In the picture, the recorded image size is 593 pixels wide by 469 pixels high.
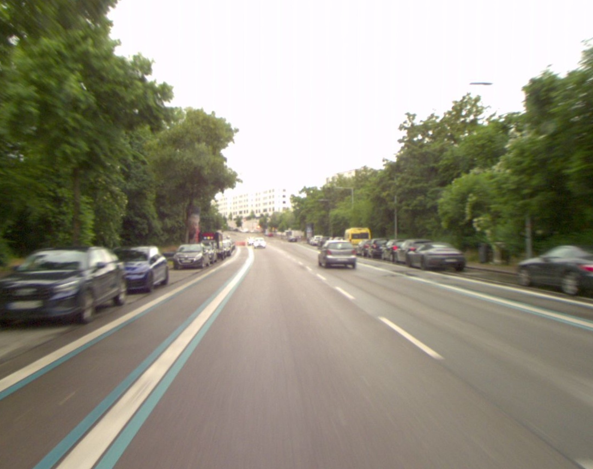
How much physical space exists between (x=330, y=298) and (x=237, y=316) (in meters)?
3.25

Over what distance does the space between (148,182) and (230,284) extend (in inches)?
1176

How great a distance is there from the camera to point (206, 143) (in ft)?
150

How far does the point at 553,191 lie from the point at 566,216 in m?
1.55

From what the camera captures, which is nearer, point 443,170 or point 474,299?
point 474,299

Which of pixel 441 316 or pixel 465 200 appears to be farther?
pixel 465 200

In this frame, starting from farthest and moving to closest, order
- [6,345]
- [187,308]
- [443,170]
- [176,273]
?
[443,170] → [176,273] → [187,308] → [6,345]

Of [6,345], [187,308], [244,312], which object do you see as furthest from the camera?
[187,308]

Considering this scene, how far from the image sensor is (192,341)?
810 centimetres

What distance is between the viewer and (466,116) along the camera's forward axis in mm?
43617

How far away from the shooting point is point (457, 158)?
3610 cm

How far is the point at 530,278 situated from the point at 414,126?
102ft

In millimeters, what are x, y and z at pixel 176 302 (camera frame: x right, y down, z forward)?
(-3251, 1815, 13053)

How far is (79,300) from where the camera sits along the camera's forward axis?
29.4 feet

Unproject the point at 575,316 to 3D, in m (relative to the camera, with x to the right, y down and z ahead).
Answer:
(5.58, 1.66, 10.38)

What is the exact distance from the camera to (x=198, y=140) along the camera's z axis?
4479 cm

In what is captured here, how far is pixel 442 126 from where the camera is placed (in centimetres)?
4374

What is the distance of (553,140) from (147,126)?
1483 cm

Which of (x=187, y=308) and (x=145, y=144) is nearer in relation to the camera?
(x=187, y=308)

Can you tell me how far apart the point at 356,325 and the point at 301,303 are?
3427 mm

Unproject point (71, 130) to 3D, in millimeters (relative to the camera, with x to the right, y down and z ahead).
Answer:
(-7530, -3422, 16035)

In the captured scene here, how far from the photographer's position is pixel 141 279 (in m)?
14.5

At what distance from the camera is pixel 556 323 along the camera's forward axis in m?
9.61
